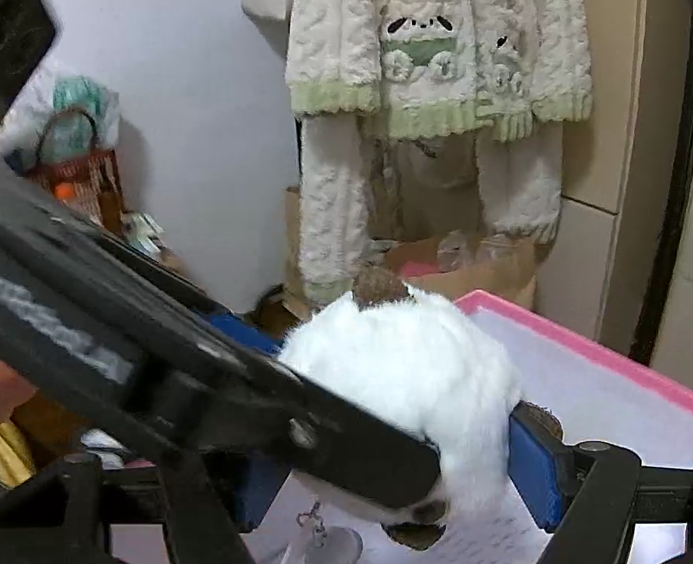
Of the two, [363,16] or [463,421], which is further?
[363,16]

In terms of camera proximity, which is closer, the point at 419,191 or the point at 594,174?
the point at 594,174

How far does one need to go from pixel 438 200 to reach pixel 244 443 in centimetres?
133.3

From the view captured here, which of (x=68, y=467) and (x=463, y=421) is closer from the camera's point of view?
(x=68, y=467)

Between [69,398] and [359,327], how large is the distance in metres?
0.075

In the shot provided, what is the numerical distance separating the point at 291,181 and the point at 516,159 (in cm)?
66.5

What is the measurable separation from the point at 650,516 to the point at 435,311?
0.074 metres

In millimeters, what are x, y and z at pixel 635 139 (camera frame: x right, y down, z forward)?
(572, -289, 997)

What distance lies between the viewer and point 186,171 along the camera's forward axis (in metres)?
1.348

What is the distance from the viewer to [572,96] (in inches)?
35.98

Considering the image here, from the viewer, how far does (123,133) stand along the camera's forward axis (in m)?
1.220

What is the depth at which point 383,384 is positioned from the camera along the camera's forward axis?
12.5 centimetres

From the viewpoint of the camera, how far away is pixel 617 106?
3.243ft

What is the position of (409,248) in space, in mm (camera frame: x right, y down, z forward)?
(135, -73, 1210)

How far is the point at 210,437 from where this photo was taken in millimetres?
86

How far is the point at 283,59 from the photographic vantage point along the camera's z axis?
1371 mm

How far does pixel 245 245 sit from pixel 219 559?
1.493 meters

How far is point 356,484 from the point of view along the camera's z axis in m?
0.119

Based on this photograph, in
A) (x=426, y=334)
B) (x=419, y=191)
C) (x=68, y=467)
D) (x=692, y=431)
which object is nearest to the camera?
(x=68, y=467)

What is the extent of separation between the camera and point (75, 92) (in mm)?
1013

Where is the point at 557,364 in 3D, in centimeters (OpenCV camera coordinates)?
(13.2, 5.2, 33.6)

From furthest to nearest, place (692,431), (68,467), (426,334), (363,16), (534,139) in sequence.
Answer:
(534,139) > (363,16) > (692,431) > (426,334) > (68,467)

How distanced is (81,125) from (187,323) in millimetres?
1136
